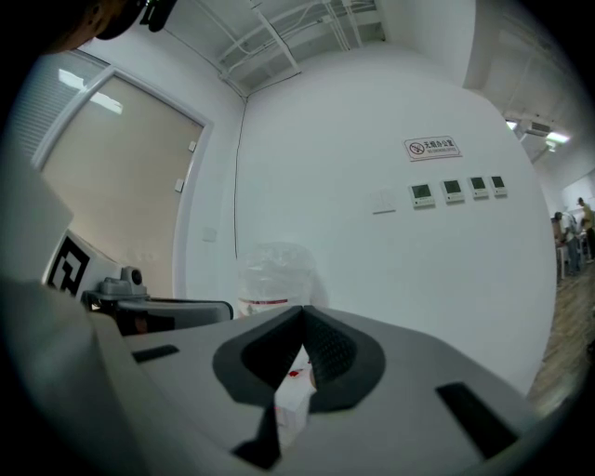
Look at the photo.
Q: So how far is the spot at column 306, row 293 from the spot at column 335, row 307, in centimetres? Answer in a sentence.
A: Going straight from the spot at column 306, row 293 to the spot at column 335, row 307 covers 17 centimeters.
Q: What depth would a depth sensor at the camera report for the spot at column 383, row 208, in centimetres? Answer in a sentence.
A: The spot at column 383, row 208 sits 48 centimeters from the camera.
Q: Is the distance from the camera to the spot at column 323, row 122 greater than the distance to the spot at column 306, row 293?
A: yes
